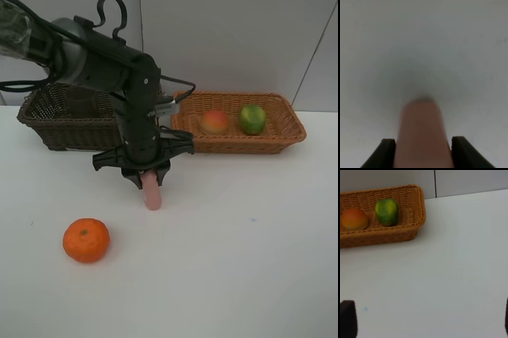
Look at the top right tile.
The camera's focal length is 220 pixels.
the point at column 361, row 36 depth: 13cm
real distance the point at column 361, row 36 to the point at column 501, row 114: 10cm
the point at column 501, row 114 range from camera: 16cm
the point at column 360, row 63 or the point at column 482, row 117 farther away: The point at column 482, row 117
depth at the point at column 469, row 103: 15cm
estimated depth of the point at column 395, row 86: 14cm
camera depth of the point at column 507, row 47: 15cm
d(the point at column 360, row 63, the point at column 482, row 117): 9cm
